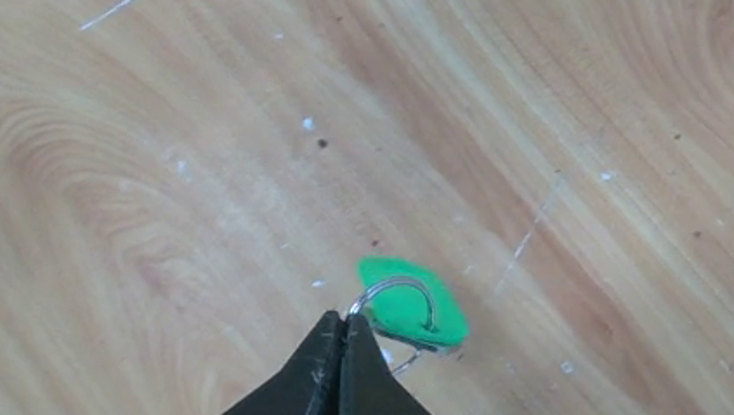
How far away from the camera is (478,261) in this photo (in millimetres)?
218

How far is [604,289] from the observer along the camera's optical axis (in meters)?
0.215

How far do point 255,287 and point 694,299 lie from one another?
0.128 meters

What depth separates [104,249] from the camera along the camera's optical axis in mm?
224

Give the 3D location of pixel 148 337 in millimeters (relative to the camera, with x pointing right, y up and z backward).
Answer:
(-65, -39, -220)

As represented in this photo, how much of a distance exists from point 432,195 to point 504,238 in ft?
0.080

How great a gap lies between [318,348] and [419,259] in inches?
3.93

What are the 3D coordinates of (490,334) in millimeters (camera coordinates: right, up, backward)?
(36, -37, -215)

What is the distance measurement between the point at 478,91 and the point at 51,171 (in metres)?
0.131

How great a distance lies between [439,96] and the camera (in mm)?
224

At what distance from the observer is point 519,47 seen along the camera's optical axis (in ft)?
0.736

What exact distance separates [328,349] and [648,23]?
157mm

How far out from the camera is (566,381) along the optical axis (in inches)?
8.37

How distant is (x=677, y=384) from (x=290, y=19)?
6.16 inches

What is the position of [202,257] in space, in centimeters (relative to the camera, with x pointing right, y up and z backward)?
(-4.9, -1.5, -22.2)

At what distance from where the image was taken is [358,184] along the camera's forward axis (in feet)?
0.729

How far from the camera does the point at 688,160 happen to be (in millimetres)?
218

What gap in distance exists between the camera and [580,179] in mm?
219
